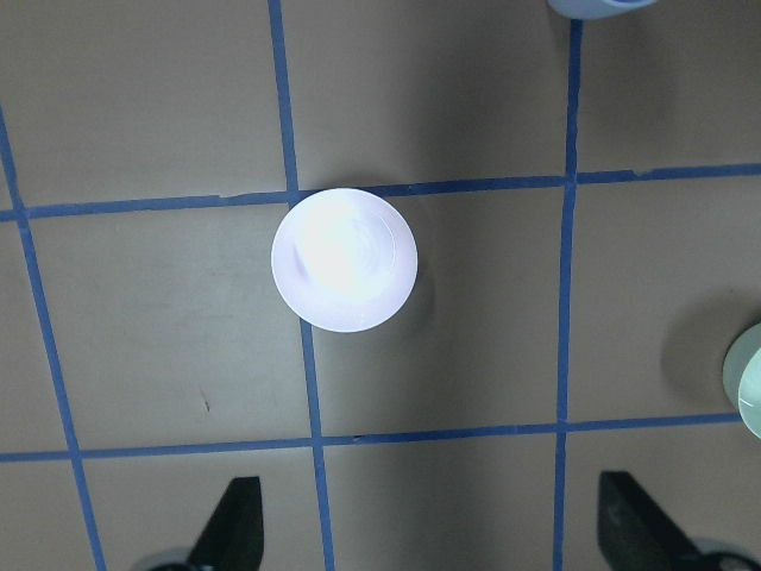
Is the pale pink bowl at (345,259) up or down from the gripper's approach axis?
up
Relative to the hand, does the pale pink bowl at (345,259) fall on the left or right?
left
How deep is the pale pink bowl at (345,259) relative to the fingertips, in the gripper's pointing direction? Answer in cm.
34.1
